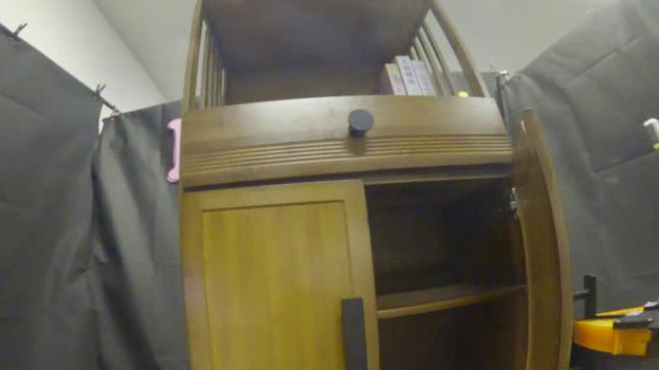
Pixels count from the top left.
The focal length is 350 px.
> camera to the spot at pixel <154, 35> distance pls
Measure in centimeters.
roughly 230.3cm
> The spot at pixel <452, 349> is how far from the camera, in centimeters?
roughly 76.4cm
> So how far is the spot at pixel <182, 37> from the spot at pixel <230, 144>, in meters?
roughly 2.491m
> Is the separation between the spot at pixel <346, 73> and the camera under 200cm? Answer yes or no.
yes
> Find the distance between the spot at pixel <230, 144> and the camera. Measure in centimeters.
roughly 55.8cm
